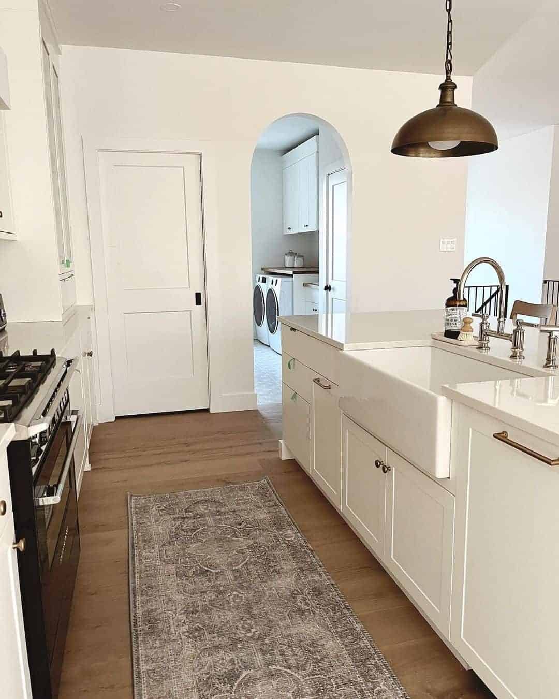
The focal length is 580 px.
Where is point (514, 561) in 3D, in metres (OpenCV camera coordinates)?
(0.54, 0.49, 1.33)

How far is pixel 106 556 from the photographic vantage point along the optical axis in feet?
7.79

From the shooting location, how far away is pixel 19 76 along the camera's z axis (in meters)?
2.96

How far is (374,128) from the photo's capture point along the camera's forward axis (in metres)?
4.51

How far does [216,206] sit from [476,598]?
3.41 metres

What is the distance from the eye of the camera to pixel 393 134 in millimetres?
4516

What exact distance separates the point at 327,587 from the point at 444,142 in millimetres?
1703

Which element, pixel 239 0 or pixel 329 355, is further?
pixel 239 0

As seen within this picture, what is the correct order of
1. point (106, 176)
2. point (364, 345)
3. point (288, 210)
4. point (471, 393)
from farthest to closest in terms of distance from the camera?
point (288, 210), point (106, 176), point (364, 345), point (471, 393)

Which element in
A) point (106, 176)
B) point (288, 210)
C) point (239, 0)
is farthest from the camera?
point (288, 210)

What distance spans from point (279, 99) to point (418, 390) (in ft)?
10.8

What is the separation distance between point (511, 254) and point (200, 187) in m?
5.57

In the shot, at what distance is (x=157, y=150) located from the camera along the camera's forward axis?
4121 millimetres

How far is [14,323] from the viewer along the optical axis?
315cm

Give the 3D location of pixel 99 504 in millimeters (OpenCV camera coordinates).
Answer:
(-897, 771, 2861)

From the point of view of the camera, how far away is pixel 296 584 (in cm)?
214

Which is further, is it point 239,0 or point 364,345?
point 239,0

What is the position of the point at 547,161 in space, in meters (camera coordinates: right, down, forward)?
(3.42, -2.40, 7.35)

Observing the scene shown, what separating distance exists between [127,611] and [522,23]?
14.0 ft

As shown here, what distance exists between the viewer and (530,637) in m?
1.28

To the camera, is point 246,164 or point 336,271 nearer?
point 246,164

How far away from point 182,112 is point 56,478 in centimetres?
320

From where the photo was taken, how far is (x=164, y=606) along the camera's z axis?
6.61 feet
